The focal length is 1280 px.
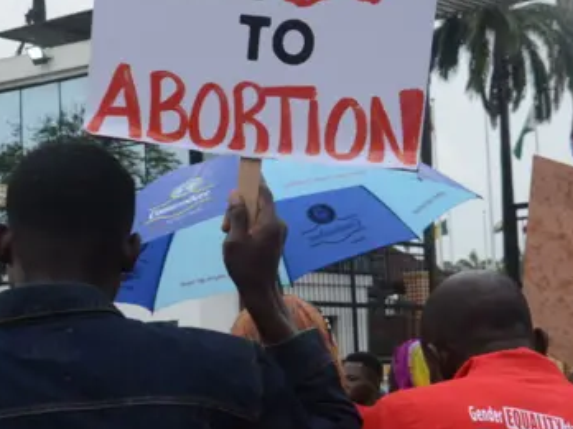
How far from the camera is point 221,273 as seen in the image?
21.9ft

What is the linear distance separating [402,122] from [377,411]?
73 centimetres

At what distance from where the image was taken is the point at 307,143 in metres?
2.71

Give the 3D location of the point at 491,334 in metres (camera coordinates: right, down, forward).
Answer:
(0.40, 0.23, 2.49)

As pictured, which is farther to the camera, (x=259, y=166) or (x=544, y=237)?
(x=544, y=237)

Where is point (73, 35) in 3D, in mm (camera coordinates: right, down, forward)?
(-4401, -3705, 26427)

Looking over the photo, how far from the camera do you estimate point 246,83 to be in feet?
8.78

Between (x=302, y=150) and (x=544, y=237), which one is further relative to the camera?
(x=544, y=237)

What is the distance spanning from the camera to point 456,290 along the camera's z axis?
8.28ft

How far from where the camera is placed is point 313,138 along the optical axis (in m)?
2.71

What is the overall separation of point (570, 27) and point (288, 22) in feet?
100

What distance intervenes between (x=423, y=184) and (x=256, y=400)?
508 cm

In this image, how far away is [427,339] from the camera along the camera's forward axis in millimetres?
2588

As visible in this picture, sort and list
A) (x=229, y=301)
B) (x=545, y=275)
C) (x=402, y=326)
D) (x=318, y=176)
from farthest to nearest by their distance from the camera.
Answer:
(x=402, y=326), (x=229, y=301), (x=318, y=176), (x=545, y=275)

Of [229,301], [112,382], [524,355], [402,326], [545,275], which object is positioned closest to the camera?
[112,382]

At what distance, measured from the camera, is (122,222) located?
2.04 meters

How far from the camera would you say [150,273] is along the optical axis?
686 centimetres

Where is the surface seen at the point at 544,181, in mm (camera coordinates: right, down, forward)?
(716, -92, 3543)

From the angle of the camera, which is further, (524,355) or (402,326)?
(402,326)

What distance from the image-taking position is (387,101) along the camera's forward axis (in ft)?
9.01

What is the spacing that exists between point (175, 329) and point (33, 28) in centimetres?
2517

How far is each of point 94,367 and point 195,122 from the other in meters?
0.91

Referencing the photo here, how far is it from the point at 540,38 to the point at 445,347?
101 ft
